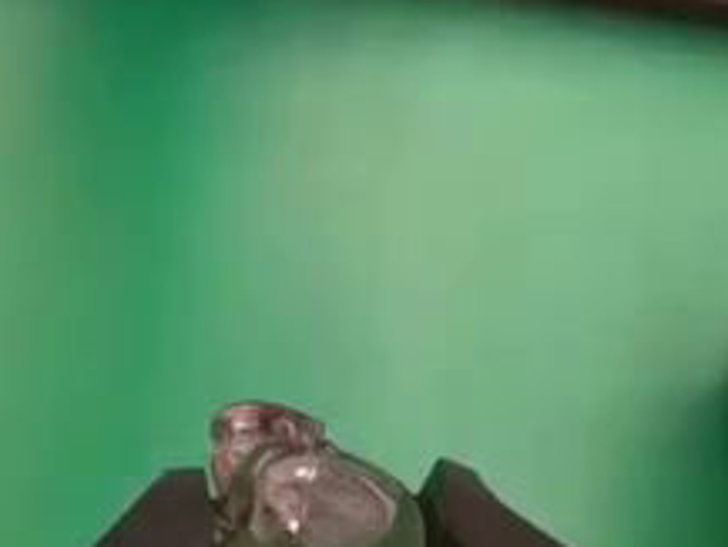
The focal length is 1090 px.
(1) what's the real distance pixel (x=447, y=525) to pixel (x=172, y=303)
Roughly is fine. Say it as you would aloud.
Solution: Seven inches
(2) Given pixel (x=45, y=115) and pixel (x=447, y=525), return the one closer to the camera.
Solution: Pixel (x=447, y=525)
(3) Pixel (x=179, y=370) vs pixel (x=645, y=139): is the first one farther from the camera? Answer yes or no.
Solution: No
